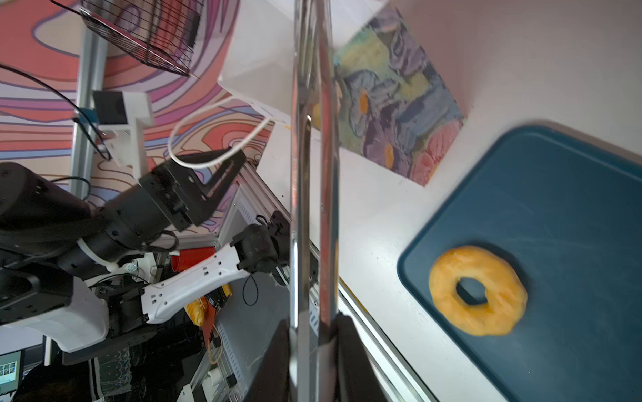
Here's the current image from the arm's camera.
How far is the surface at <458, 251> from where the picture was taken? It's roughly 32.5 cm from the lens.
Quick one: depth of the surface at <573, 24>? 28.6 cm from the camera.
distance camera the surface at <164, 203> Close to 23.0 cm.
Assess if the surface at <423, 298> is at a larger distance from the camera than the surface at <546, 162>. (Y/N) Y
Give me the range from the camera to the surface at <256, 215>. It's about 66.0 cm away.
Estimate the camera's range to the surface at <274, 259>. 47.9 cm or so.
